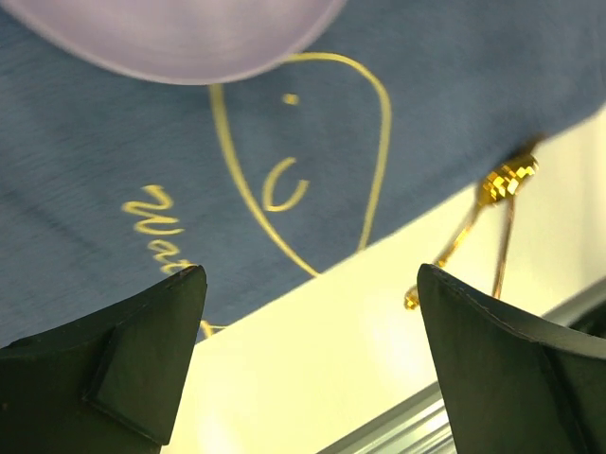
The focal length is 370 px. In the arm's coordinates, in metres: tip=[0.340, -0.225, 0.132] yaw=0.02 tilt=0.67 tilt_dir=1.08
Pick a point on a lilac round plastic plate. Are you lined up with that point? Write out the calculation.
Lilac round plastic plate: pixel (171, 42)
Where the gripper would land if lowered vertically: (251, 210)
Offset right in the picture ≈ -0.040 m
Offset up in the picture ≈ 0.101 m
Picture right, in the arm's axes = (cos(yaw), sin(yaw)) = (cos(0.02), sin(0.02)) = (1.000, 0.020)
Picture up, in the arm's axes = (-sin(yaw), cos(yaw)) = (-0.020, 1.000)
Move = offset right · picture right + offset up · picture up = -0.040 · (1.000, 0.020) + 0.101 · (-0.020, 1.000) = (-0.042, 0.100) m
Goal = tip + move = (0.340, -0.225) + (-0.042, 0.100) = (0.298, -0.125) m
Length of the move = √((-0.042)² + 0.100²) = 0.108 m
Lined up (within 0.02 m)? 0.108 ≥ 0.02, so no
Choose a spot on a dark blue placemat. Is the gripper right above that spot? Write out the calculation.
Dark blue placemat: pixel (133, 180)
Where the gripper would land if lowered vertically: (251, 210)
Offset right in the picture ≈ -0.069 m
Offset up in the picture ≈ 0.026 m
Picture right, in the arm's axes = (cos(yaw), sin(yaw)) = (cos(0.02), sin(0.02)) = (1.000, 0.020)
Picture up, in the arm's axes = (-sin(yaw), cos(yaw)) = (-0.020, 1.000)
Move = offset right · picture right + offset up · picture up = -0.069 · (1.000, 0.020) + 0.026 · (-0.020, 1.000) = (-0.070, 0.025) m
Goal = tip + move = (0.340, -0.225) + (-0.070, 0.025) = (0.270, -0.200) m
Length of the move = √((-0.070)² + 0.025²) = 0.074 m
Lined up (within 0.02 m)? 0.074 ≥ 0.02, so no
